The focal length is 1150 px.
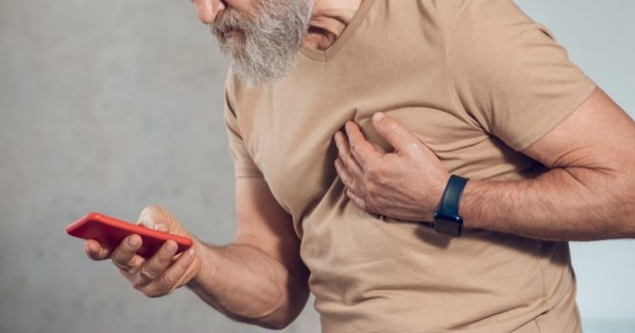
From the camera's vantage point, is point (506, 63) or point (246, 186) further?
point (246, 186)

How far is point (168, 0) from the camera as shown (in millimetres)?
2817

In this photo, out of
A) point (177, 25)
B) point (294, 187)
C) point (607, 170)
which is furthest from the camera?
point (177, 25)

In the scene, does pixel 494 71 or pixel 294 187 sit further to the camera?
pixel 294 187

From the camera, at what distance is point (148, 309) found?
2.82m

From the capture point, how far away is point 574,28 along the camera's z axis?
5.58 metres

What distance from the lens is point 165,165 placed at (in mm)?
2803

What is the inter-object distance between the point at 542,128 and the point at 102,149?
158 centimetres

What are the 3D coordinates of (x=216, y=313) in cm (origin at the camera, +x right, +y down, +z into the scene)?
(-24, 35, 277)

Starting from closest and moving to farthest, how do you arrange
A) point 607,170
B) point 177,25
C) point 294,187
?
point 607,170 → point 294,187 → point 177,25

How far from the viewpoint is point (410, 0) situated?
5.31 feet

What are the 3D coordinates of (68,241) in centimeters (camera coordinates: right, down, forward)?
(-62, 19, 288)

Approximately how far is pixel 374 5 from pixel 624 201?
0.45m

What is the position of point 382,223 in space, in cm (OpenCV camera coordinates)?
(9, 8, 167)

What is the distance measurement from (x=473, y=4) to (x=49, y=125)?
5.26ft

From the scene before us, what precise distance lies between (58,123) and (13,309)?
49 cm

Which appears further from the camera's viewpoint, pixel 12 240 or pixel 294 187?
pixel 12 240

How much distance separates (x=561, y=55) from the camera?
1.53 m

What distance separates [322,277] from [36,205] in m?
1.34

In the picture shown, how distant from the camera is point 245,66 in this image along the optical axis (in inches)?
68.2

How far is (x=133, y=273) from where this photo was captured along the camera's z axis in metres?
1.69

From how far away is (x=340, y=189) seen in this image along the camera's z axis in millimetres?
1758

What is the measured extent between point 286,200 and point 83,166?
117 cm
